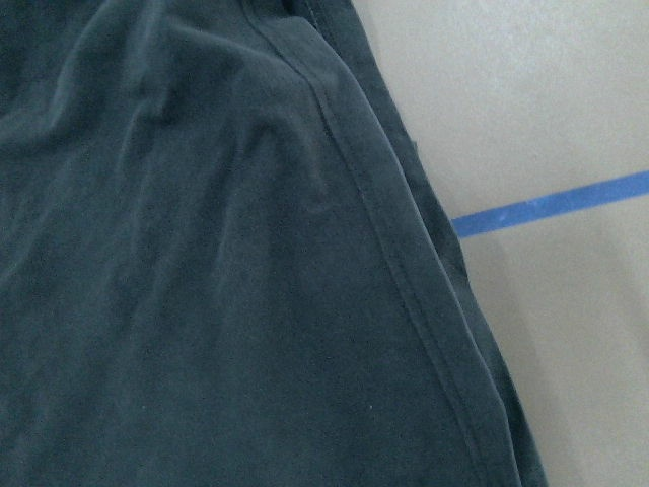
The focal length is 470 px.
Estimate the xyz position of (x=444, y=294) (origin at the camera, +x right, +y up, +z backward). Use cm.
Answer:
(5.1, -2.2, -20.0)

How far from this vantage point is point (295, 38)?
22.9 centimetres

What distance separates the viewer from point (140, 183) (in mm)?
242

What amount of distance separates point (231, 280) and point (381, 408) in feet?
0.289

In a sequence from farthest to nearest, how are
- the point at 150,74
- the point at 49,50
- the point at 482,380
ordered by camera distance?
the point at 49,50
the point at 150,74
the point at 482,380

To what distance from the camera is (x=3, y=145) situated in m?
0.269

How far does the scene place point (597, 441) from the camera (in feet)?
0.617

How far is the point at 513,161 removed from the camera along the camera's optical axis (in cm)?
20.8

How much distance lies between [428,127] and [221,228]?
0.356ft

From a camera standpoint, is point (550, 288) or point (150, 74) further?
point (150, 74)

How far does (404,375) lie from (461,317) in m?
0.035

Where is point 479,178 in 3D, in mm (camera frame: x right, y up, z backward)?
(69, 29, -211)

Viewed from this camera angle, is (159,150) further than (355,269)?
Yes

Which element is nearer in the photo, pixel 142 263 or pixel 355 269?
pixel 355 269

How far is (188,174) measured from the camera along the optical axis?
9.20 inches

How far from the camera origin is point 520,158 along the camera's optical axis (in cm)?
20.8

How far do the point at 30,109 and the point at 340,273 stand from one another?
0.206 metres

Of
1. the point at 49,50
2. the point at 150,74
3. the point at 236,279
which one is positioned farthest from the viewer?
the point at 49,50

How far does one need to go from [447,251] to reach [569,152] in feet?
0.222

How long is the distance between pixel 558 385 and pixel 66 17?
1.037ft

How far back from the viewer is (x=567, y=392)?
0.631 ft

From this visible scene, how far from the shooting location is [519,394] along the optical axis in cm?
19.6

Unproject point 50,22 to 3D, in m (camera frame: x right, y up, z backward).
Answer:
(-0.159, 0.127, -0.269)
